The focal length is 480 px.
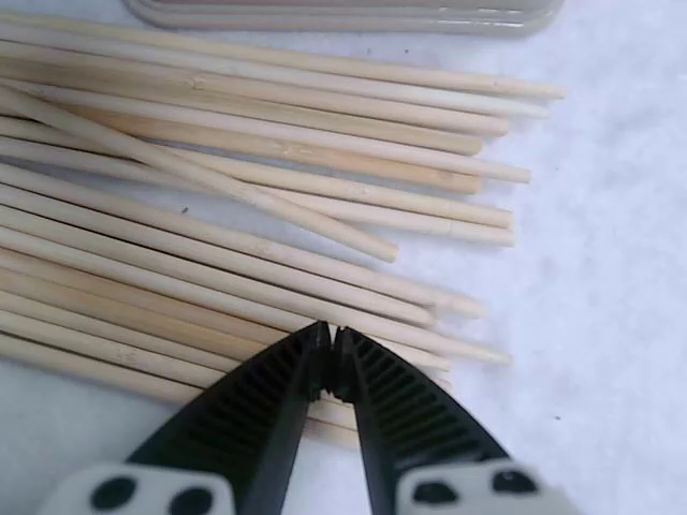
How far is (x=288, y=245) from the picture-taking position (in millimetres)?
160

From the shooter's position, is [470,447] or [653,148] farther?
[653,148]

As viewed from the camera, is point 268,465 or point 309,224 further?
point 309,224

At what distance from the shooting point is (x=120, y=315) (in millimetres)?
151

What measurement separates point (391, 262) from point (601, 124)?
0.09m

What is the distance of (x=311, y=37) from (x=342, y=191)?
0.06 meters

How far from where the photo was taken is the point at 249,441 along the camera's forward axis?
0.09m

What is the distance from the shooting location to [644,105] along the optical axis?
0.17 metres

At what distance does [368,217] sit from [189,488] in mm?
101

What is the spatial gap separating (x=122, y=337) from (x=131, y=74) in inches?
3.28

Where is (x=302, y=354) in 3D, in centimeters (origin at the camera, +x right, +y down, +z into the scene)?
(-1.3, 2.3, 11.7)

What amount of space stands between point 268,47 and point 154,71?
0.04m

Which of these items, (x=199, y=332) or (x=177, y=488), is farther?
(x=199, y=332)

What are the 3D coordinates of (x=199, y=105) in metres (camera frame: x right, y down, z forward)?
(-0.051, -0.051, 0.161)

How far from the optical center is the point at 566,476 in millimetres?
158

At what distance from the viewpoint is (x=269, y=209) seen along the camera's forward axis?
153 millimetres

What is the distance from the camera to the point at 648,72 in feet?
0.58

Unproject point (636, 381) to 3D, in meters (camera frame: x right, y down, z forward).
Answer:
(0.095, 0.042, 0.164)

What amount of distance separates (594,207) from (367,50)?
9.5 cm

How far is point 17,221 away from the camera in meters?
0.15

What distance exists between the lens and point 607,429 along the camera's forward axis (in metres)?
0.16
